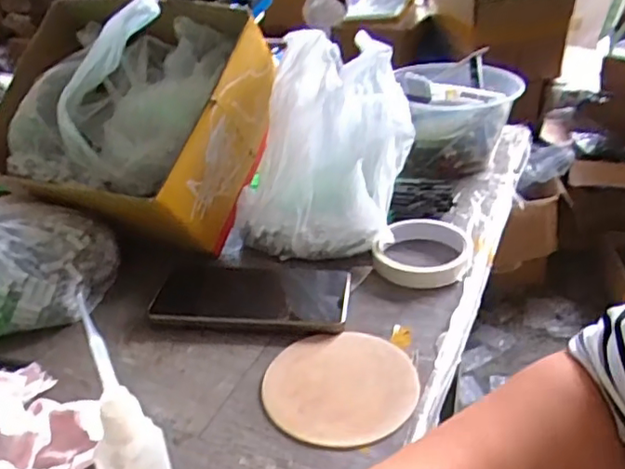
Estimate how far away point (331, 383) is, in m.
0.43
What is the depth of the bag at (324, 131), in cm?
59.9
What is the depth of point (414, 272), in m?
0.54
